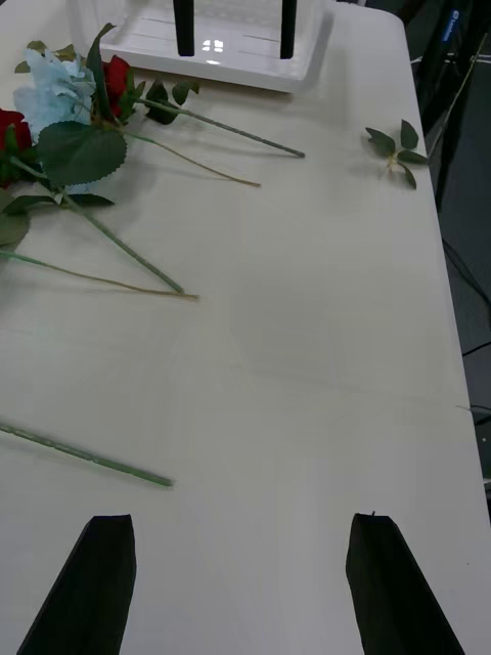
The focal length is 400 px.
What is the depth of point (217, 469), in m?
0.325
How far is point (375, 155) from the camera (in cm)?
57.1
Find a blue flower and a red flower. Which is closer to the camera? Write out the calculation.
Blue flower: pixel (56, 89), depth ≈ 44.6 cm
Red flower: pixel (117, 74), depth ≈ 50.3 cm
Comparison: 44.6 < 50.3
Closer: blue flower
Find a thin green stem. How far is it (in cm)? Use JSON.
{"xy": [14, 431], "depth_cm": 32.4}
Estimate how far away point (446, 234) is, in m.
1.590
